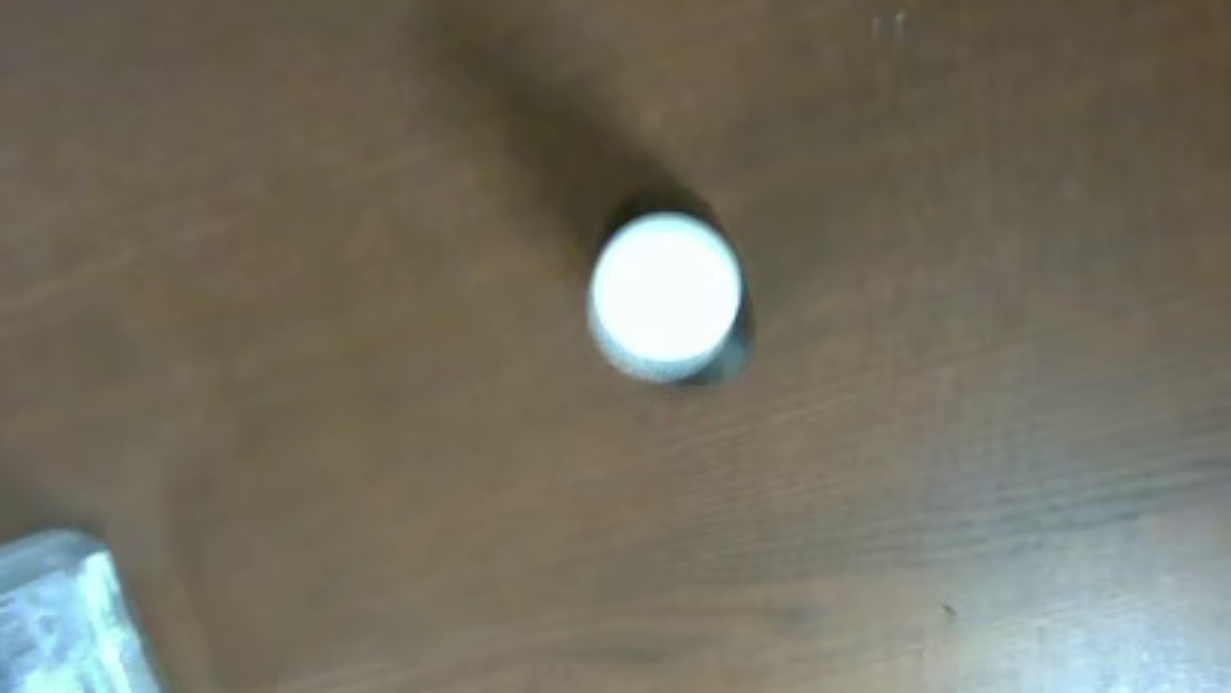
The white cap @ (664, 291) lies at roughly 0.195 m from the camera.
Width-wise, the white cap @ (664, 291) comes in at 0.031 m.
